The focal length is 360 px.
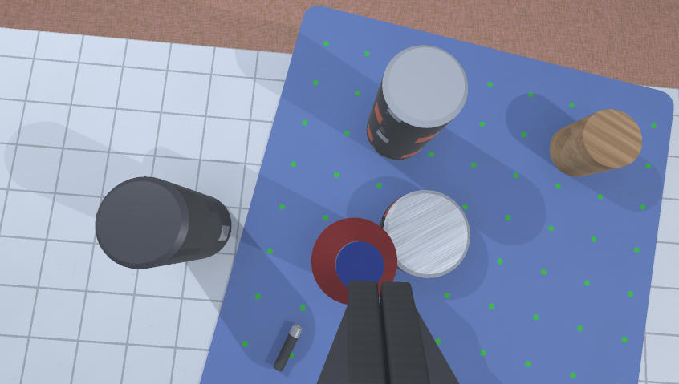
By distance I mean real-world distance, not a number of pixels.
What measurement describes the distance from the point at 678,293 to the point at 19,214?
2.277 ft

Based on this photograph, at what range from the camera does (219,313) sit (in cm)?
36.1

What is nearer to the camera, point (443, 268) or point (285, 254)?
point (443, 268)

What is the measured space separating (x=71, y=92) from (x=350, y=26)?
1.023 ft

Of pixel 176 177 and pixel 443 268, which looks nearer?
pixel 443 268

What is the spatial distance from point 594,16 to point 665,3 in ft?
0.79

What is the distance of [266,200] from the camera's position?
1.236 feet

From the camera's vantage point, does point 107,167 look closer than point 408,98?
No

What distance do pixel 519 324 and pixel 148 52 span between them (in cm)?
49.2

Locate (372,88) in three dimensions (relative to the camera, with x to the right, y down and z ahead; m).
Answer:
(0.036, -0.114, 0.396)

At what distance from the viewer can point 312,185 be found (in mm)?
380

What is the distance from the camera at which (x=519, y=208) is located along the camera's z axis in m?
0.38

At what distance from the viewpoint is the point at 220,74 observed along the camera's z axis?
394 millimetres

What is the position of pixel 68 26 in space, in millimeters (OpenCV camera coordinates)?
(-802, -492, 1061)

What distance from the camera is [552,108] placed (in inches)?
15.72

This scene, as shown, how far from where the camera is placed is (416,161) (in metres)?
0.39

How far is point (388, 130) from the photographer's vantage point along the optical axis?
12.01 inches
